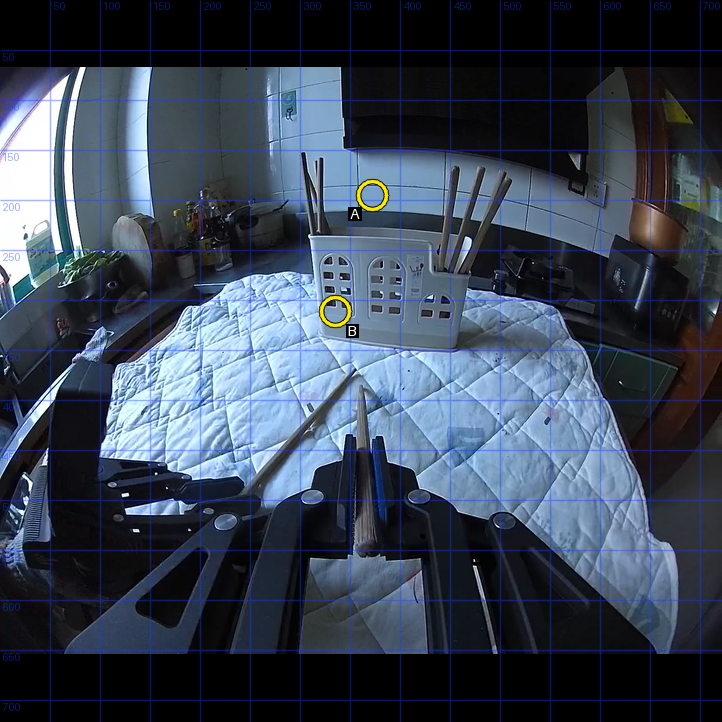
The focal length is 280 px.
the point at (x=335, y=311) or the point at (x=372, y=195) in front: point at (x=335, y=311)
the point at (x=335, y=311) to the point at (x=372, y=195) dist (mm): 828
